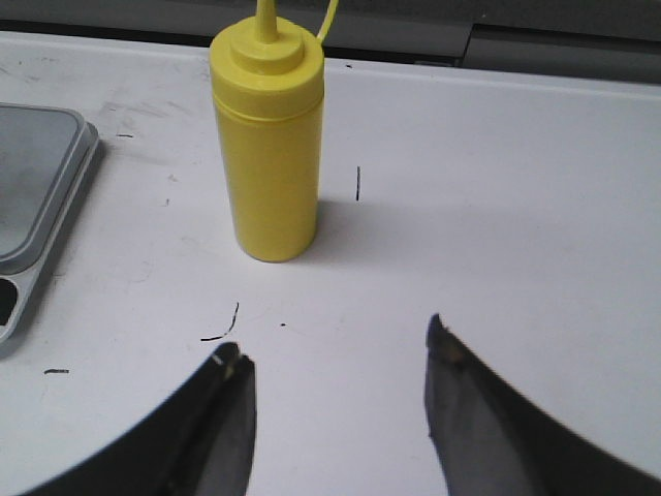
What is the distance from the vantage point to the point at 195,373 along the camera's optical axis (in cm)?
9.5

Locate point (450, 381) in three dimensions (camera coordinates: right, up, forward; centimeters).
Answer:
(2.2, -2.6, 9.2)

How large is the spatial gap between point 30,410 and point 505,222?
36.4cm

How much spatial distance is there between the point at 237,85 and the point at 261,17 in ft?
0.11

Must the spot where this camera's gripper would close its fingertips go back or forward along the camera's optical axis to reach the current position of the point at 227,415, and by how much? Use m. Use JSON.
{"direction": "back", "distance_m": 0.025}

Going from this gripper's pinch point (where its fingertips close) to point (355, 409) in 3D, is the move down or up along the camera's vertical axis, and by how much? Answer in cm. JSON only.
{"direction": "down", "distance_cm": 7.9}

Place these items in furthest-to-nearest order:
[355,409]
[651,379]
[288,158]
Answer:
1. [651,379]
2. [355,409]
3. [288,158]

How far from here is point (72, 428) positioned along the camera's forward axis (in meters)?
0.31

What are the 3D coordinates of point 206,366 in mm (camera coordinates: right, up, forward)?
(-23, -25, 98)

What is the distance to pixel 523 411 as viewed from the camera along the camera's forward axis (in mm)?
79

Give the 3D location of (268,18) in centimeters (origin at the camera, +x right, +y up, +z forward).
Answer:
(-2.9, 10.7, 25.2)

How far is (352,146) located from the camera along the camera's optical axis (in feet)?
1.50

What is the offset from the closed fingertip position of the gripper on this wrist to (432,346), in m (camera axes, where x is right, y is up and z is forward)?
(0.019, 0.009, -0.010)

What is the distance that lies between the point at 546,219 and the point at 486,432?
0.39 m

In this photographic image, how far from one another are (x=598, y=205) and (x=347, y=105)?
238mm

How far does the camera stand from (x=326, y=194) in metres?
0.42

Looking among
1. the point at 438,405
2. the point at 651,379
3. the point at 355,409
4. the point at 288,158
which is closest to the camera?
the point at 438,405

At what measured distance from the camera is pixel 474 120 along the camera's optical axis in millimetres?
486

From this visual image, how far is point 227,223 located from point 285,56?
17.7 centimetres

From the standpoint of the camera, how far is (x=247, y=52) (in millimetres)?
254

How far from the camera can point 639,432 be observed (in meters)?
0.33

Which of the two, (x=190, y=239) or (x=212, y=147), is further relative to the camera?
(x=212, y=147)

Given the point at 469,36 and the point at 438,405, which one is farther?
the point at 469,36

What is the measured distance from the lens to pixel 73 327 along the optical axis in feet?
1.13

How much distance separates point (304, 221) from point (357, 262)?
59mm

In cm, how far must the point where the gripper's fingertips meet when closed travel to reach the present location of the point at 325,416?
22.3

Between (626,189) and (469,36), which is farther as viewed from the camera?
(469,36)
